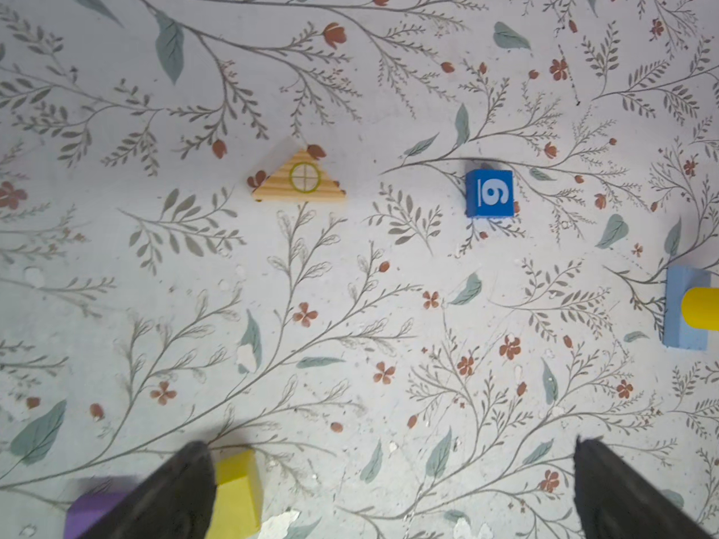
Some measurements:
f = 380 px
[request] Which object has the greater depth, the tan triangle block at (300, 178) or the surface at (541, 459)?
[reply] The surface at (541, 459)
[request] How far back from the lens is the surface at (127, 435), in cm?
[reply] 23.5 centimeters
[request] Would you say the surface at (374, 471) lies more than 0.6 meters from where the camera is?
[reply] No
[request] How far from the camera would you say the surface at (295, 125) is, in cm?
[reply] 24.6 centimeters
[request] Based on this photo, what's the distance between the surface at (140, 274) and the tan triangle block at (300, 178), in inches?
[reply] 4.1 inches
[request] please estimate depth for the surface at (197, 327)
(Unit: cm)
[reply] 23.9 centimeters
